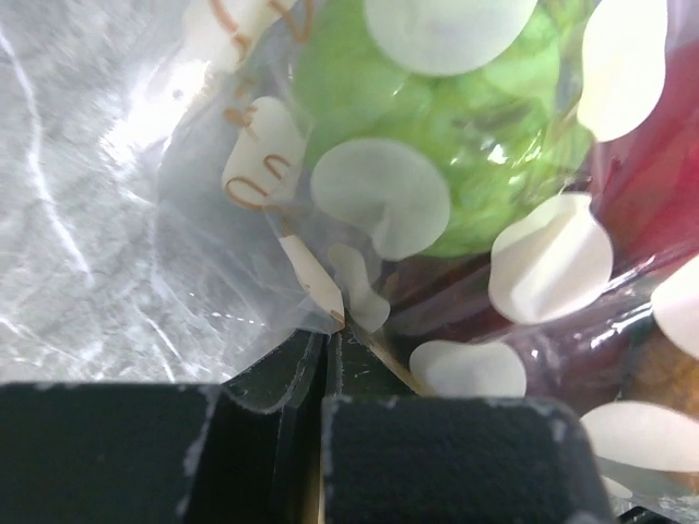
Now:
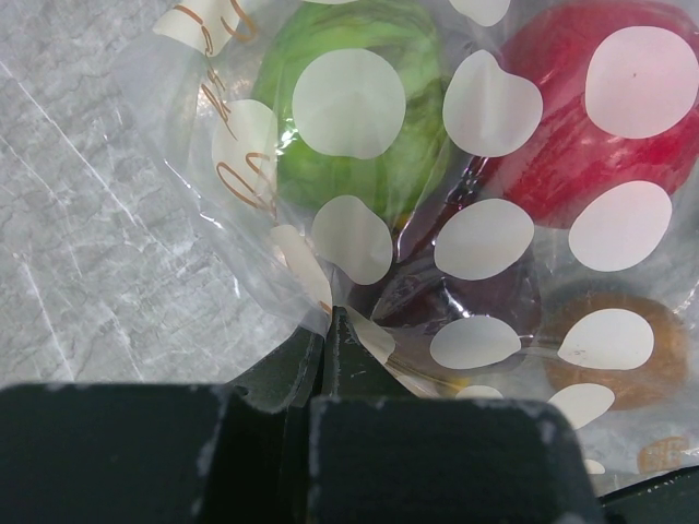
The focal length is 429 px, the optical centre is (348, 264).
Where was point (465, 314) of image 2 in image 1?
hidden
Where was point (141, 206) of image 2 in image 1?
[24, 313]
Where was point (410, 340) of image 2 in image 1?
hidden
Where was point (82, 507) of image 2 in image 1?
on the gripper
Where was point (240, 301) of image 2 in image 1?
hidden
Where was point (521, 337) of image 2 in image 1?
hidden
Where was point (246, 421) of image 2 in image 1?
on the gripper
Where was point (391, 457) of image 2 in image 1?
on the gripper
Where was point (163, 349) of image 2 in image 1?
hidden
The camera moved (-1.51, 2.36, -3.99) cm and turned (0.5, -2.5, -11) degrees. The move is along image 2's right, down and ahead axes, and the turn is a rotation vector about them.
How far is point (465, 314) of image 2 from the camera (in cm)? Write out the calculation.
Same point in image 1: hidden, so can't triangulate
Depth by eye ≈ 14.4 cm
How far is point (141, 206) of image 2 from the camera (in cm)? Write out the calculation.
Same point in image 1: (24, 313)
Lens distortion: small
Corrected for the turn = (24, 313) rotated by (-0.5, 2.5, 11) degrees = (49, 256)
Disparity in x = 49 - 141 = -92 px
Pixels from centre = 49 - 348 = -299 px
Depth = (focal length * move right - pixels from centre * move ahead) / disparity = (429 * (-1.51) - (-299) * (-3.99)) / (-92) = (-647.79 - 1193.01) / (-92) = -1840.8 / (-92) = 20.0 cm
